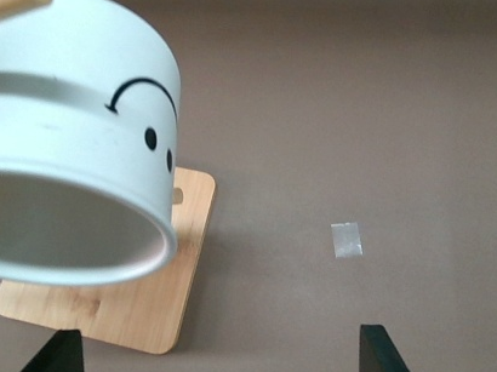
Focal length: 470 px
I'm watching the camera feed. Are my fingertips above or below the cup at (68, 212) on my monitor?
below
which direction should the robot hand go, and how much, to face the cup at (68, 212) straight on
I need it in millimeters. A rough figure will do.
64 millimeters to the left, then 39 millimeters up
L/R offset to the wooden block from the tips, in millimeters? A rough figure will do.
87 millimeters to the left
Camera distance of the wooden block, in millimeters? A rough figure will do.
390 millimeters
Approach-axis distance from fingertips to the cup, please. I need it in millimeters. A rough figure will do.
28 millimeters
